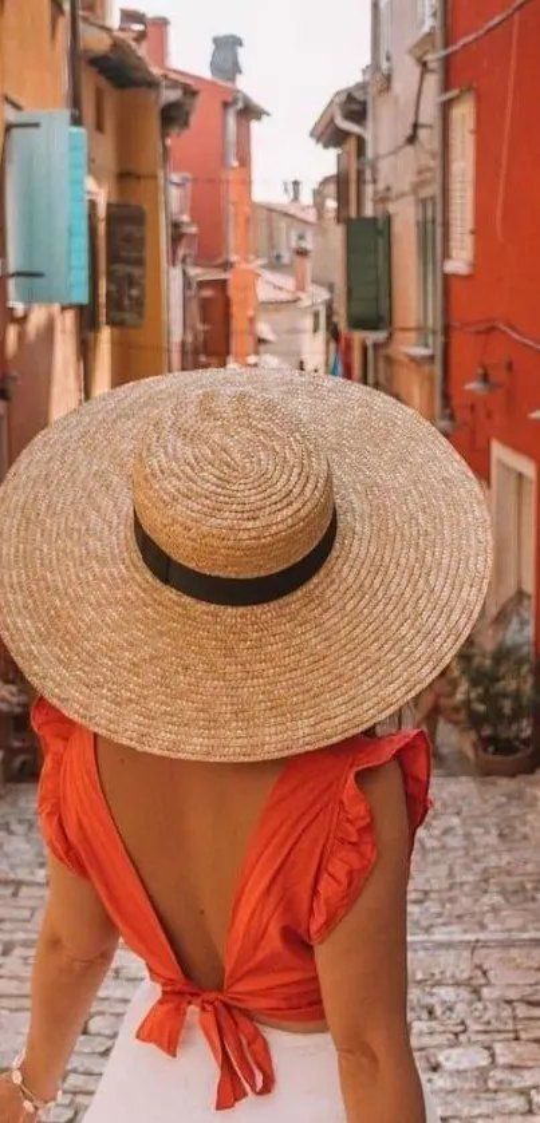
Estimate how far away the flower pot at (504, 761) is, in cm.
1022.7
